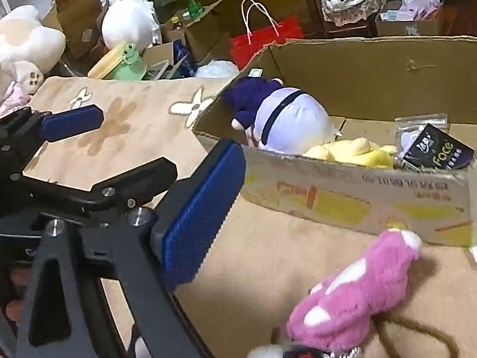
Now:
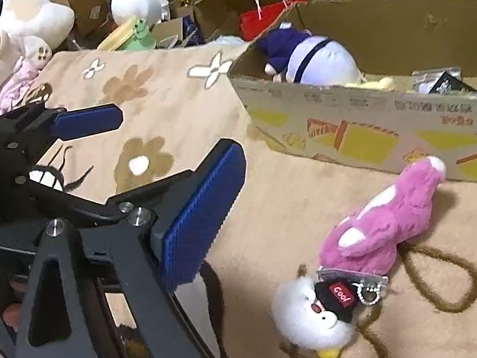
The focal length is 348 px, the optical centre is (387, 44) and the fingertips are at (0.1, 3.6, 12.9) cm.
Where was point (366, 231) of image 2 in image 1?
[332, 311]
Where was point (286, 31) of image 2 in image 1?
[255, 81]
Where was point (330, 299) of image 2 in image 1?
out of view
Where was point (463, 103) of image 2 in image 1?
[437, 181]
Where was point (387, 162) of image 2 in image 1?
[364, 224]
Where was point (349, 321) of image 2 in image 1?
out of view
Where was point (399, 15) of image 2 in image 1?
[378, 60]
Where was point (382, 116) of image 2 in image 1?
[352, 186]
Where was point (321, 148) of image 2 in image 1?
[295, 205]
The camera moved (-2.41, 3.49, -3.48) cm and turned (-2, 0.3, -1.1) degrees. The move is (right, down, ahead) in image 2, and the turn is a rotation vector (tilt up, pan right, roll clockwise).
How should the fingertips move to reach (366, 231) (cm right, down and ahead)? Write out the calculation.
Same point in image 1: (332, 311)
Lens distortion: too large to triangulate
Depth by eye ≈ 20.5 cm
Right of the camera ≈ -1.3 cm
Down from the camera ≈ 12.3 cm
Offset = (right, down, depth) − fingertips = (-1.3, 12.3, 20.5) − (0.1, 3.6, 12.9) = (-1.4, 8.7, 7.6) cm
Between the fingers? no
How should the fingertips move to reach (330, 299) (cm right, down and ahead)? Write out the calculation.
Same point in image 1: out of view, so can't triangulate
Depth by eye ≈ 18.7 cm
Right of the camera ≈ -3.9 cm
Down from the camera ≈ 17.4 cm
Offset = (right, down, depth) − fingertips = (-3.9, 17.4, 18.7) − (0.1, 3.6, 12.9) = (-4.0, 13.8, 5.8) cm
Between the fingers? no
